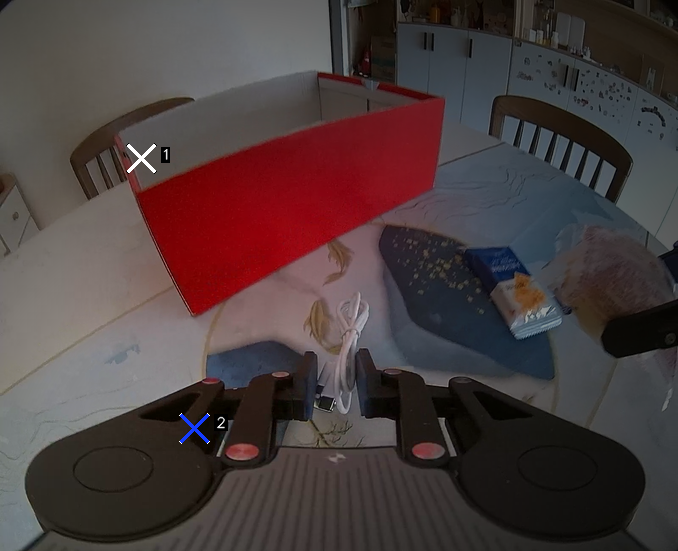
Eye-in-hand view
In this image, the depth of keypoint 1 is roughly 289 millimeters.
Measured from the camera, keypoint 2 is 67 millimeters away.
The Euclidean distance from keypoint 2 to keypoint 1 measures 336 millimeters.
